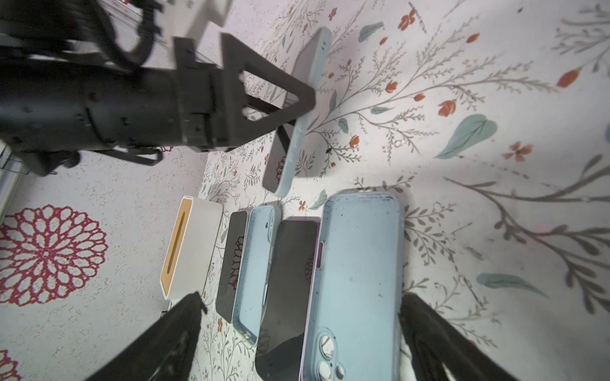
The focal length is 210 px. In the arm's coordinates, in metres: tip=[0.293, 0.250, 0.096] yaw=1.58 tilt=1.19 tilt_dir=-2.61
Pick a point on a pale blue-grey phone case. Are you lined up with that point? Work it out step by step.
Pale blue-grey phone case: pixel (354, 300)
Spot straight below the gripper: (396, 307)
Error right in the picture ≈ -0.033 m
Error up in the picture ≈ 0.004 m
Picture right, in the arm's axes = (cos(yaw), sin(yaw)) = (cos(1.58), sin(1.58)) = (-0.009, 1.000)
Picture up, in the arm's axes = (-sin(yaw), cos(yaw)) = (-1.000, -0.009)
Move = error right × picture right + error up × picture up = -0.033 × (-0.009, 1.000) + 0.004 × (-1.000, -0.009) = (-0.004, -0.033) m
New position = tip + move = (0.293, 0.250) + (-0.004, -0.033) = (0.289, 0.217) m
Length of the move = √((-0.004)² + (-0.033)²) = 0.033 m
Lined up (within 0.02 m)? 0.033 ≥ 0.02, so no
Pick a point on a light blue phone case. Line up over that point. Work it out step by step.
Light blue phone case: pixel (325, 41)
Spot straight below the gripper: (396, 307)
Error right in the picture ≈ 0.010 m, ignoring height (the point only appears left of the landing spot because of the viewpoint)
Error up in the picture ≈ 0.188 m
Picture right, in the arm's axes = (cos(yaw), sin(yaw)) = (cos(1.58), sin(1.58)) = (-0.009, 1.000)
Picture up, in the arm's axes = (-sin(yaw), cos(yaw)) = (-1.000, -0.009)
Move = error right × picture right + error up × picture up = 0.010 × (-0.009, 1.000) + 0.188 × (-1.000, -0.009) = (-0.188, 0.008) m
New position = tip + move = (0.293, 0.250) + (-0.188, 0.008) = (0.105, 0.258) m
Length of the move = √((-0.188)² + 0.008²) = 0.188 m
Lined up before moving (within 0.02 m)? 0.188 ≥ 0.02, so no
